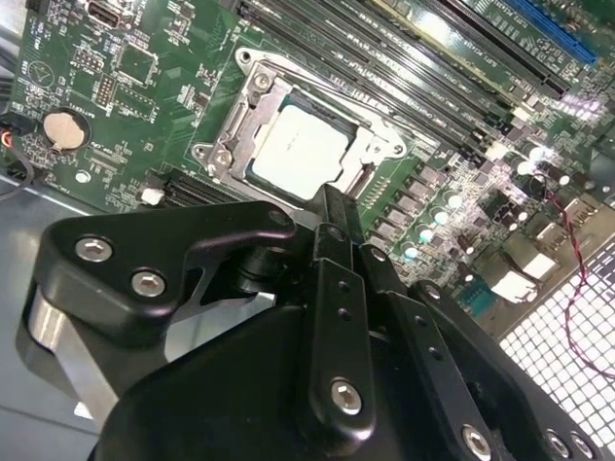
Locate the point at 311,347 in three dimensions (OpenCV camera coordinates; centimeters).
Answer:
(0.1, 2.2, 7.1)

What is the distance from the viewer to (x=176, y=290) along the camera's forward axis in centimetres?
7.2

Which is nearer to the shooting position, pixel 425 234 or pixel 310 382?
pixel 310 382

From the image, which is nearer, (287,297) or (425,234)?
(287,297)

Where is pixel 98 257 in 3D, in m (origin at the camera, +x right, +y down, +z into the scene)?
(-0.038, 0.005, 0.070)

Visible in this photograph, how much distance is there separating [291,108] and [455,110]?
8.8cm

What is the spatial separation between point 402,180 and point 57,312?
19.3 cm

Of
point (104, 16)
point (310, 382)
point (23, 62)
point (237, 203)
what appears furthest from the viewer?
point (23, 62)

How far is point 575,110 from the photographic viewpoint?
0.208 metres

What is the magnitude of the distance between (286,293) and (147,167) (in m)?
0.147

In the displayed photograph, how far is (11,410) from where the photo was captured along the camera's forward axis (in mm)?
303

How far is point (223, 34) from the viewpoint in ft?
0.608

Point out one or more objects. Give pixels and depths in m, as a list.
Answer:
- cpu [299, 152]: 0.207 m

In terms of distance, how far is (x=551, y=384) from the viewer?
8.02 inches

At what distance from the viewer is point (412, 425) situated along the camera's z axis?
7.1 centimetres

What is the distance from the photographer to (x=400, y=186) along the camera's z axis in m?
0.229

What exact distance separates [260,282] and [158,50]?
0.471ft

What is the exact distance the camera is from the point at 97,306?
66 mm
